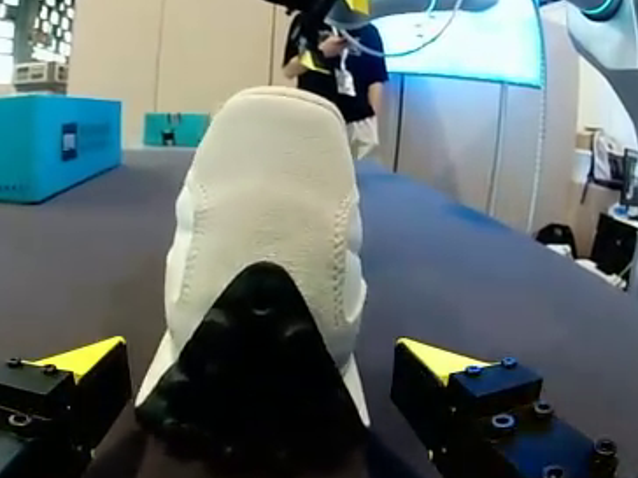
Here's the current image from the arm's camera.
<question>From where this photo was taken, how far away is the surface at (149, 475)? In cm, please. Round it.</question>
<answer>10</answer>
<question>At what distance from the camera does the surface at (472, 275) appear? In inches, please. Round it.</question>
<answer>12</answer>
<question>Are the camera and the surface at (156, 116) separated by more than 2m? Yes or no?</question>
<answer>No</answer>
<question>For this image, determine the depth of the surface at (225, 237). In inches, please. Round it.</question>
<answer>4</answer>
